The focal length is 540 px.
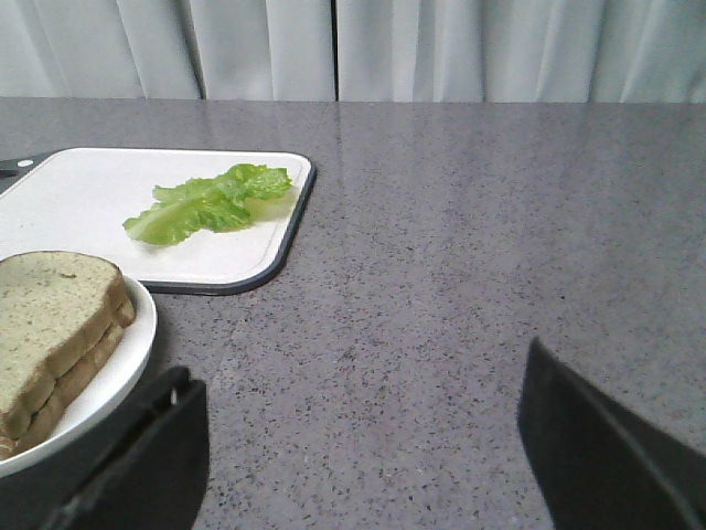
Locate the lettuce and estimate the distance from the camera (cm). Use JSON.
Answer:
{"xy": [211, 203], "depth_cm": 49.1}

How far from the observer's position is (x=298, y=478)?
0.291m

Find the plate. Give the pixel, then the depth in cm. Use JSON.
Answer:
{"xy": [127, 358], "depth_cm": 35.7}

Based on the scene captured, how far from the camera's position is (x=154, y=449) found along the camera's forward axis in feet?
0.298

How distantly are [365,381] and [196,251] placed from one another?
0.198 metres

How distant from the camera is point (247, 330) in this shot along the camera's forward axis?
1.263 ft

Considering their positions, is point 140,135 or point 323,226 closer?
point 323,226

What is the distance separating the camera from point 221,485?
0.290 m

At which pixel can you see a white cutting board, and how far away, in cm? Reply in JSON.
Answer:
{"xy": [89, 199], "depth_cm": 53.7}

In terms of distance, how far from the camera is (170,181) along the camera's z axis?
56.4cm

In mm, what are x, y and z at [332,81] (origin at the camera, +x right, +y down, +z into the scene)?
(-24, -235, 749)

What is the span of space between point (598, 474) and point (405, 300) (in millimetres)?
323

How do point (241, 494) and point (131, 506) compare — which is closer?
point (131, 506)

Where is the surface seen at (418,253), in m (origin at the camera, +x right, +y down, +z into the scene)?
(0.058, 0.001, 0.456)

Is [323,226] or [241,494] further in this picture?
[323,226]

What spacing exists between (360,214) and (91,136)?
0.388m

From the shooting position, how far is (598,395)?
94mm

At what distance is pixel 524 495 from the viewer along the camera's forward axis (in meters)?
0.280

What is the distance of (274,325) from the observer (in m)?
0.390

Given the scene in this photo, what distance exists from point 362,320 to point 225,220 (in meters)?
0.171
